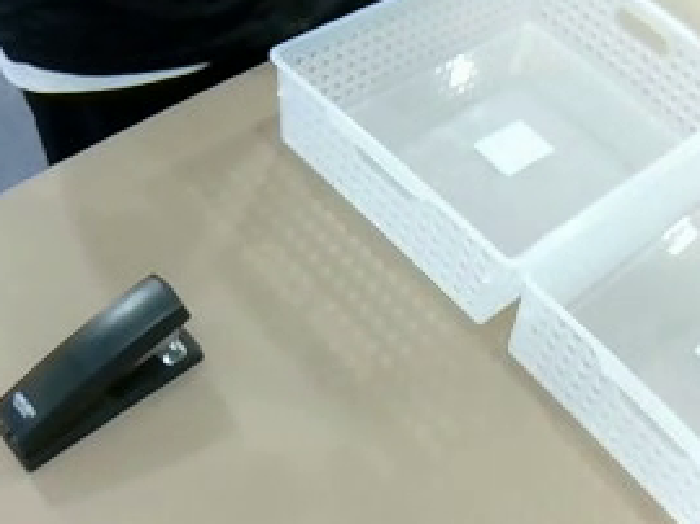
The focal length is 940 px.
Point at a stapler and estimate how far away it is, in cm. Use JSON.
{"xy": [97, 377], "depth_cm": 47.6}
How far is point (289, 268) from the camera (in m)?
0.573
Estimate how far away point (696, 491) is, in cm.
46.0
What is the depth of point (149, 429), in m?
0.511
